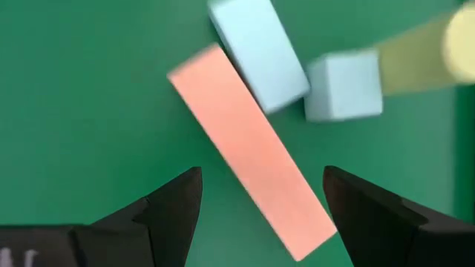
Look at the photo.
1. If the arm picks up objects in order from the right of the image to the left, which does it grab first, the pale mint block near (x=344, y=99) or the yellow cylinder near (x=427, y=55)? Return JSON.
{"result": "the yellow cylinder"}
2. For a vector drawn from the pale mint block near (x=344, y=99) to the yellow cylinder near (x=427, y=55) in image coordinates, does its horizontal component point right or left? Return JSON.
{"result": "right"}
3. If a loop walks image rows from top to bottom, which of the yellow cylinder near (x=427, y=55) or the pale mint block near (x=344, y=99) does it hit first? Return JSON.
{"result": "the yellow cylinder"}
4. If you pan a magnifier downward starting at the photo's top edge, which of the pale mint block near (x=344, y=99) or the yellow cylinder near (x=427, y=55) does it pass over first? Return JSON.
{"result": "the yellow cylinder"}
